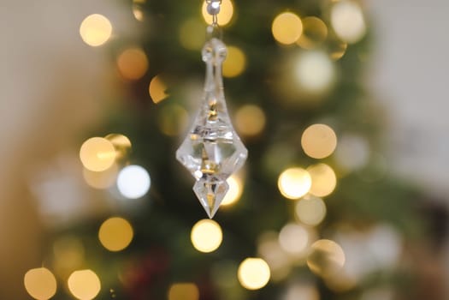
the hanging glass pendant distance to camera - 324 millimeters
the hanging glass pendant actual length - 65 millimeters
